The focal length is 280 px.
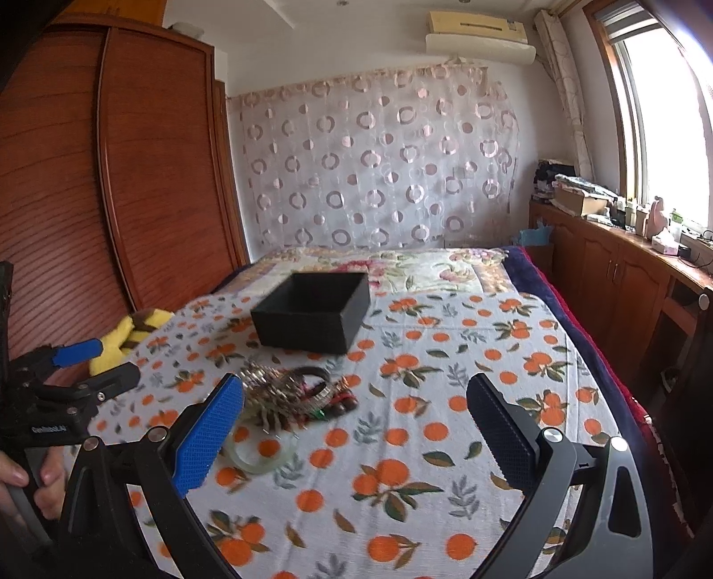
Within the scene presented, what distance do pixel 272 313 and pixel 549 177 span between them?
7.089ft

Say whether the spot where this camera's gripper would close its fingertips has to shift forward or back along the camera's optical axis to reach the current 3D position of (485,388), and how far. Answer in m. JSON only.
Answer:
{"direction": "back", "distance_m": 0.040}

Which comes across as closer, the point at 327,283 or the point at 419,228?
the point at 327,283

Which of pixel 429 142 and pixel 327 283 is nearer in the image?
pixel 327 283

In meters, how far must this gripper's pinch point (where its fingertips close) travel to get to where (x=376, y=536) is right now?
0.126

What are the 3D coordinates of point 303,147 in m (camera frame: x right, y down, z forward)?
(-0.418, -1.246, 1.957)

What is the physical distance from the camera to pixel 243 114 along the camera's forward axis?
73.34 inches

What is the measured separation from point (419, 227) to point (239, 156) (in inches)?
66.66

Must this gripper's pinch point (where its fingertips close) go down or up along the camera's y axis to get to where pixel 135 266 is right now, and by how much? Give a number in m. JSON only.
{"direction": "up", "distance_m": 0.164}

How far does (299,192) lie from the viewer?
7.025 feet

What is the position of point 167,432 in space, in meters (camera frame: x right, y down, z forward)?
(-0.058, 0.041, 0.063)

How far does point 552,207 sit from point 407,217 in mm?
1159

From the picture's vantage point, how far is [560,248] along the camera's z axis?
1.437 meters

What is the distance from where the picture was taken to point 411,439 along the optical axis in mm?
210

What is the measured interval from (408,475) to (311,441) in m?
0.090

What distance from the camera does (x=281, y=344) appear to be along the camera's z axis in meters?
0.345

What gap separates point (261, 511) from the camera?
0.510 feet

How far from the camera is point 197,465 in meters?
0.065

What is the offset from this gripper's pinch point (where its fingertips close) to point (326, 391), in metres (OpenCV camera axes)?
(-0.027, 0.044, 0.104)

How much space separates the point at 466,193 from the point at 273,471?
2.189 meters

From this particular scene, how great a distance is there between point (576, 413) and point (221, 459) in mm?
342

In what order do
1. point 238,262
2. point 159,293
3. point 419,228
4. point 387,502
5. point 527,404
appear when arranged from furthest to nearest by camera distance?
point 419,228, point 238,262, point 159,293, point 527,404, point 387,502

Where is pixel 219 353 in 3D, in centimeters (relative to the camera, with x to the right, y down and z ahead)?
(-19.4, 7.6, 35.2)

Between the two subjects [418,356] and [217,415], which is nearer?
[217,415]

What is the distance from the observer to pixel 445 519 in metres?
0.139

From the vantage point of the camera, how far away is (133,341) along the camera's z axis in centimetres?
53.5

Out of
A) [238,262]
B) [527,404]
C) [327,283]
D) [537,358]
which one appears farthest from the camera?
[238,262]
